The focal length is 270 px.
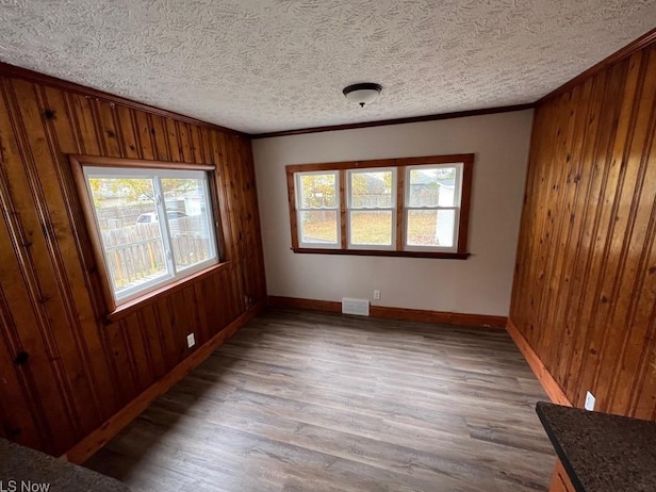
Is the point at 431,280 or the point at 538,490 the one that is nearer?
the point at 538,490

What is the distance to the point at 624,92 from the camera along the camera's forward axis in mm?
1539

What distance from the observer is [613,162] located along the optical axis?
161 centimetres

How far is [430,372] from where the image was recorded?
2.48m

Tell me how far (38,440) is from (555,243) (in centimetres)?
372

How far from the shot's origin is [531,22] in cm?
119

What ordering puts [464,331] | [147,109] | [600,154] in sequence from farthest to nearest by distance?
1. [464,331]
2. [147,109]
3. [600,154]

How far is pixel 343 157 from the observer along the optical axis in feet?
10.5

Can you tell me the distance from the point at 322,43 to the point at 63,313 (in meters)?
2.13

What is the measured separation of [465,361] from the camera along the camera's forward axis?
2.61 meters

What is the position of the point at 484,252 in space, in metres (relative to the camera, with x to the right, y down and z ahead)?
(1.73, 0.08, 3.03)

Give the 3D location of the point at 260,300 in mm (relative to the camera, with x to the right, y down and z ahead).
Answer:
(-971, 783, 3851)

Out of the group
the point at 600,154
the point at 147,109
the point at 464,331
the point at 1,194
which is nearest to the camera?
the point at 1,194

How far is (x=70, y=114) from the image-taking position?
1.65m

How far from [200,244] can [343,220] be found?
1.66m

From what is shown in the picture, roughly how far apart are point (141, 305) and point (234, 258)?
4.16 ft

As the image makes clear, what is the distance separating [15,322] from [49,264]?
0.33m

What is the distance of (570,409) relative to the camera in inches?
36.9

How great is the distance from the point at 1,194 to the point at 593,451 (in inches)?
104

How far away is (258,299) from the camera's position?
3.79 metres

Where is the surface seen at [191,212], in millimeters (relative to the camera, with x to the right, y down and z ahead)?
(-1407, -344, 2757)
